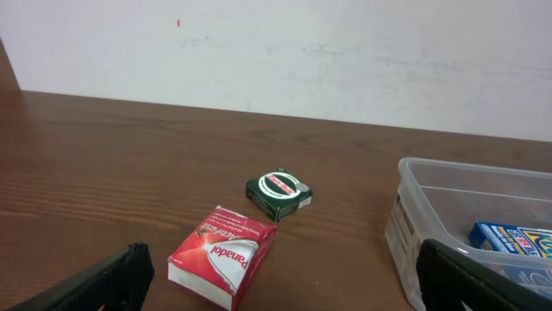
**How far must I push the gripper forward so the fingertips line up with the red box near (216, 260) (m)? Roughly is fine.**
0.11 m

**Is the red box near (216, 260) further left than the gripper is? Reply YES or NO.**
YES

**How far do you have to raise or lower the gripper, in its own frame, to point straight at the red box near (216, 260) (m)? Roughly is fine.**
down by 0.12 m

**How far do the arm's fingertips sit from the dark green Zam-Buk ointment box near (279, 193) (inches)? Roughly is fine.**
10 in

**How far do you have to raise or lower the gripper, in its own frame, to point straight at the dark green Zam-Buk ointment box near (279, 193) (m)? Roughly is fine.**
down by 0.12 m

